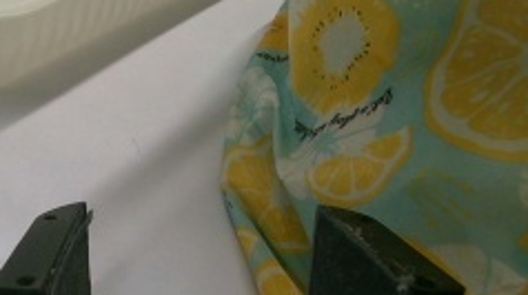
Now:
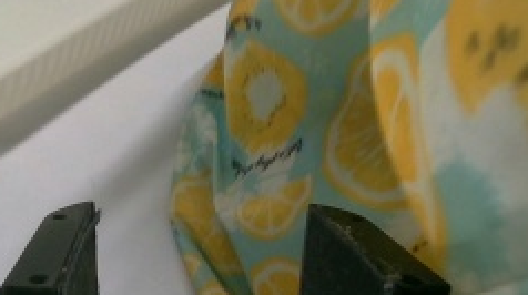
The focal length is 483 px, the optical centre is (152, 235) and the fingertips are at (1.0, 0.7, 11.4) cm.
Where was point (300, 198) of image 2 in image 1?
[394, 154]
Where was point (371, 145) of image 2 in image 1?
[495, 86]
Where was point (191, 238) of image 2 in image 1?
[246, 211]
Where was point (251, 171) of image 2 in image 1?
[324, 131]
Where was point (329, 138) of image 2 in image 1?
[432, 84]
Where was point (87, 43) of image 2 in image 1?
out of view
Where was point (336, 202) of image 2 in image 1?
[443, 156]
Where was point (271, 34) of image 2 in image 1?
out of view
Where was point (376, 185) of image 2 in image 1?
[503, 132]
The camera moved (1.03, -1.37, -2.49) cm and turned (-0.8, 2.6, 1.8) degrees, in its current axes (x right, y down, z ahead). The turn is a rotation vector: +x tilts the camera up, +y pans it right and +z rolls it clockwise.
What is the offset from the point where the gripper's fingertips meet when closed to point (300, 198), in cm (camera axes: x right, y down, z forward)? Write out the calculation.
In image 1: (394, 154)
Lens distortion: small
Corrected for the turn = (394, 154) rotated by (0.8, -2.6, -1.8) degrees = (365, 142)
Disparity in x = 365 - 300 = 65 px
Pixels from centre = 365 - 152 = 213 px
Depth = (focal length × move right - pixels from centre × move ahead) / disparity = (483 × 1.03 - 213 × (-2.49)) / 65 = (497.49 - (-530.37)) / 65 = 1027.86 / 65 = 15.8 cm
Right of the camera = (x - centre x) × depth / focal length = (300 - 152) × 15.8 / 483 = 4.8 cm
Down from the camera = (y - centre y) × depth / focal length = (198 - 235) × 15.8 / 483 = -1.2 cm
Offset = (right, down, depth) - fingertips = (4.8, -1.2, 15.8) - (1.0, 0.7, 11.4) = (3.8, -1.9, 4.4) cm
Between the fingers? no
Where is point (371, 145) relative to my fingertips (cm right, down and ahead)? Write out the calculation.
In image 1: (495, 86)
Lens distortion: small
Corrected for the turn = (495, 86) rotated by (0.8, -2.6, -1.8) degrees = (460, 73)
Disparity in x = 460 - 371 = 89 px
Pixels from centre = 460 - 152 = 308 px
Depth = (focal length × move right - pixels from centre × move ahead) / disparity = (483 × 1.03 - 308 × (-2.49)) / 89 = (497.49 - (-766.92)) / 89 = 1264.41 / 89 = 14.2 cm
Right of the camera = (x - centre x) × depth / focal length = (371 - 152) × 14.2 / 483 = 6.4 cm
Down from the camera = (y - centre y) × depth / focal length = (145 - 235) × 14.2 / 483 = -2.6 cm
Offset = (right, down, depth) - fingertips = (6.4, -2.6, 14.2) - (1.0, 0.7, 11.4) = (5.4, -3.3, 2.8) cm
Between the fingers? no
